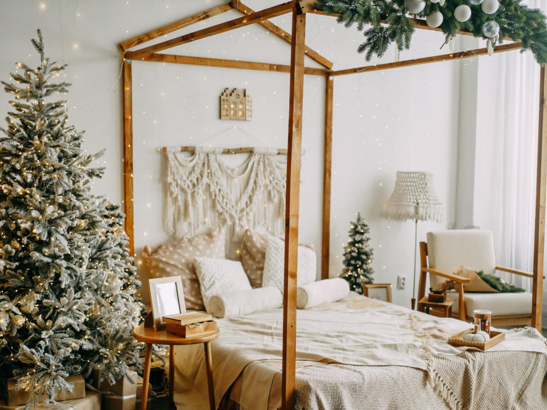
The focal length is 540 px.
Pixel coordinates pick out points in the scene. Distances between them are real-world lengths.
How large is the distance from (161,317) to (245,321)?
0.85 meters

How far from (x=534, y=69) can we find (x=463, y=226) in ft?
5.40

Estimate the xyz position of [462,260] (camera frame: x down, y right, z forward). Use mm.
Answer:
(490, 1657, 4822)

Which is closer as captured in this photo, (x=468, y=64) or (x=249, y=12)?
(x=249, y=12)

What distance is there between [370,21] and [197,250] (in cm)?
227

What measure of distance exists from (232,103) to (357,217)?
157 cm

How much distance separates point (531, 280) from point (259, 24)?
3.47 m

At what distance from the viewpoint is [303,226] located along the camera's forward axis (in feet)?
16.1

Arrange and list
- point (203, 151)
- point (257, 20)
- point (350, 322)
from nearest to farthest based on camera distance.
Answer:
1. point (257, 20)
2. point (350, 322)
3. point (203, 151)

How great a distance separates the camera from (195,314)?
115 inches

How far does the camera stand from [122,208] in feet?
13.5

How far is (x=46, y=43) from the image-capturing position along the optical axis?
3762 millimetres

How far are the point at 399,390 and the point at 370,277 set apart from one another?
2.09m

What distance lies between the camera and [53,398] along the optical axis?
2.72 meters

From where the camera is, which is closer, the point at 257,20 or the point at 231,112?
the point at 257,20

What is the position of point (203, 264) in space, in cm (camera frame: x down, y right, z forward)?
(45, -53, 407)

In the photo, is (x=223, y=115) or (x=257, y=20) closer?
(x=257, y=20)

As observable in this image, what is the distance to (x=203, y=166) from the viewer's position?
4390 millimetres

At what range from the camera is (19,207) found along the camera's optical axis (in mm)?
2867

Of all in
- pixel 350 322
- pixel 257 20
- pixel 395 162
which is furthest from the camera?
pixel 395 162

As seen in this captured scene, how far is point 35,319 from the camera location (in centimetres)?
283

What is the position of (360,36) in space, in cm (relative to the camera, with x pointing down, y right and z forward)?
(-157, 81, 507)

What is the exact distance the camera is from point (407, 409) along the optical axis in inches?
109
